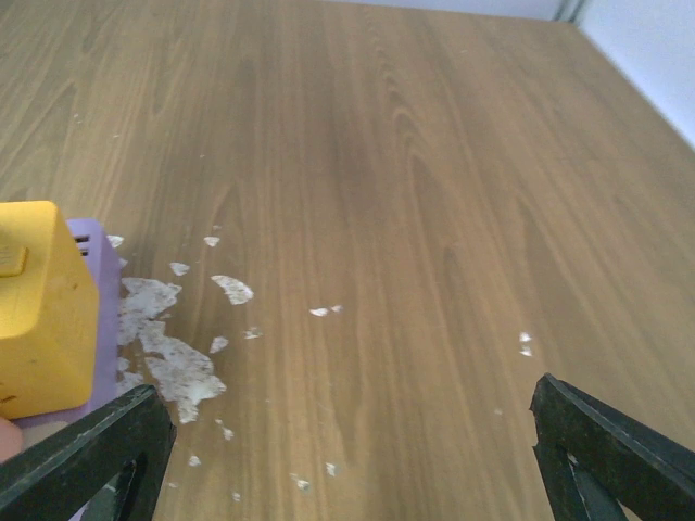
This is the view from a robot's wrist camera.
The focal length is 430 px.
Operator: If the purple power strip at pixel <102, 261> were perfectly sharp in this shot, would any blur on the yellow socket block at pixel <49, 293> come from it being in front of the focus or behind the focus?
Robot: in front of the focus
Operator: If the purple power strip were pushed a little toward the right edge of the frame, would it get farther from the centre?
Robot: no
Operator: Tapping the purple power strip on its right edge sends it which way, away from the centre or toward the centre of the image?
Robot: away from the centre
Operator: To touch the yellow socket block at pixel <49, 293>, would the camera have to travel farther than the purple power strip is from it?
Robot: no
